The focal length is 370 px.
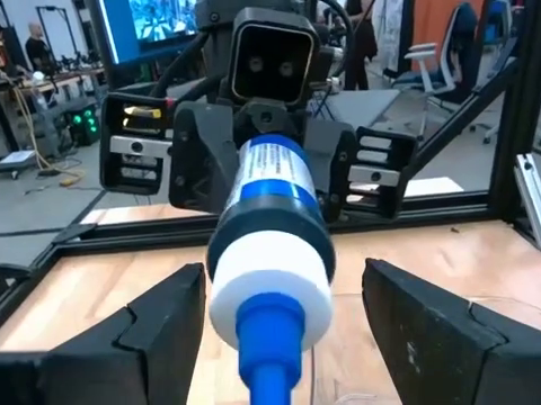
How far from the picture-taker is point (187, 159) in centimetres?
19.1

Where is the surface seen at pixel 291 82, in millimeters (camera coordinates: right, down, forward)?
(12, -70, 215)

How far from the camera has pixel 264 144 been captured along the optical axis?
0.137 m

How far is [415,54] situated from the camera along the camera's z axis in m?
3.432

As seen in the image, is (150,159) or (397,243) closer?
(150,159)

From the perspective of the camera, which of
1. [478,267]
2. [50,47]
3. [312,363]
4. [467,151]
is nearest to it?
[312,363]

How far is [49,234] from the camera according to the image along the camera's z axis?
2.456 m

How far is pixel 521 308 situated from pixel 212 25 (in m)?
0.439

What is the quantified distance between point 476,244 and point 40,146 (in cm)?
428.3

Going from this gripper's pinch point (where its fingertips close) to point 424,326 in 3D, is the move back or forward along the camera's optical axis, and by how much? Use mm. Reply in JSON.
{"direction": "back", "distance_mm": 34}

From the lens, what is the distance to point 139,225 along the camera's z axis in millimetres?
642

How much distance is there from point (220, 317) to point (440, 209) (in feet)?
2.000

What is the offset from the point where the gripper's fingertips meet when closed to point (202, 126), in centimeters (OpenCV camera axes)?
(-3.7, -5.8, 6.7)

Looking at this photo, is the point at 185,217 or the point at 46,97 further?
the point at 46,97

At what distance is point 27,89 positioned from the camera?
140.13 inches

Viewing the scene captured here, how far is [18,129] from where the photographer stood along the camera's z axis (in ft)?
12.041

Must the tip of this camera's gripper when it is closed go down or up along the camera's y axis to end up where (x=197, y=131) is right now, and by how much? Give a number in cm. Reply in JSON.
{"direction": "up", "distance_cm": 5.6}

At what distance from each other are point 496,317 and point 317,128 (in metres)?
0.142

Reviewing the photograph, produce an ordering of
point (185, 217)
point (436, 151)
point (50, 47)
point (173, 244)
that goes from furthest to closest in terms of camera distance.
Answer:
point (50, 47)
point (185, 217)
point (173, 244)
point (436, 151)

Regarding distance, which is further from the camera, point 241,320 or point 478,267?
point 478,267

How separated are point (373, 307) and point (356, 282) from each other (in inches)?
15.87

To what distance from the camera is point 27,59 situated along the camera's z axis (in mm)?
3942

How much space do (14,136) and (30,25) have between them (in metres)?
1.470

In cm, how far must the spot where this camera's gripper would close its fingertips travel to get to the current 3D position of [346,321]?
34.8

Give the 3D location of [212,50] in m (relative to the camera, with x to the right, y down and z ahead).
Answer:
(-0.043, -0.111, 0.264)

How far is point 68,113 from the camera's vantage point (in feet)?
13.264

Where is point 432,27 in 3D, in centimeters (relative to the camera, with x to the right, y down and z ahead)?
(159.0, -173.2, 370.3)
